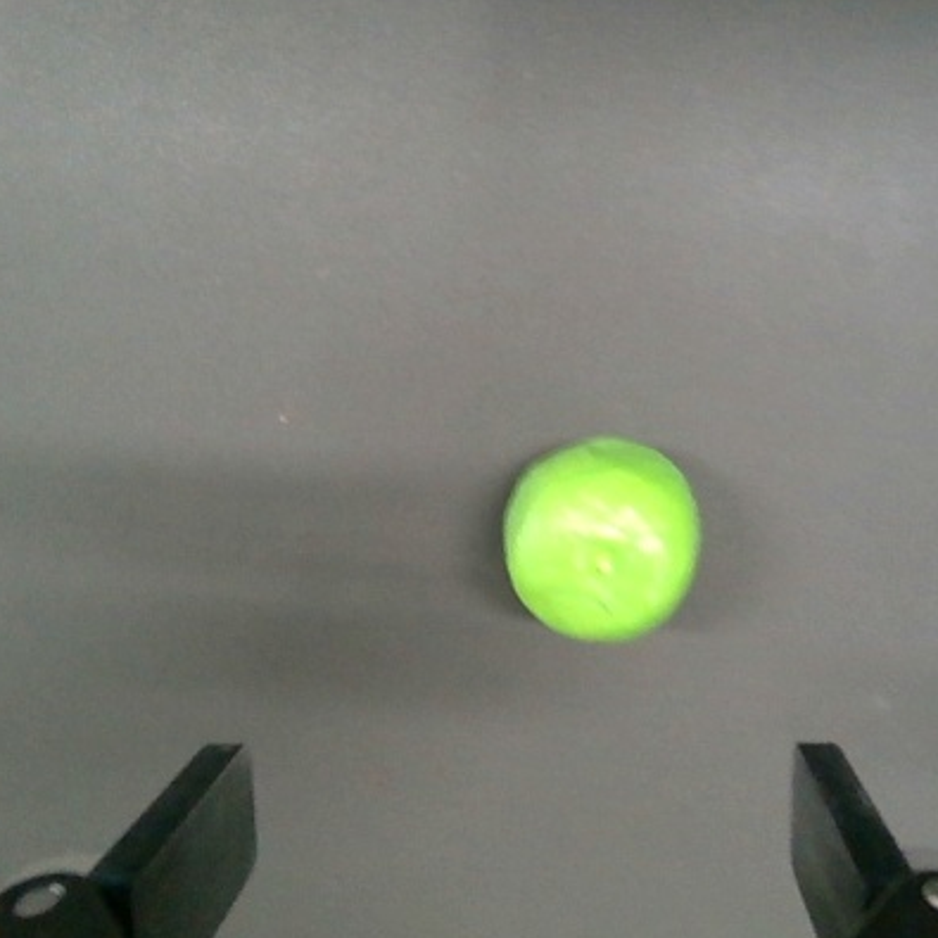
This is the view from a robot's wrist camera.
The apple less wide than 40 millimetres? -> no
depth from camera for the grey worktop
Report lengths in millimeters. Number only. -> 374
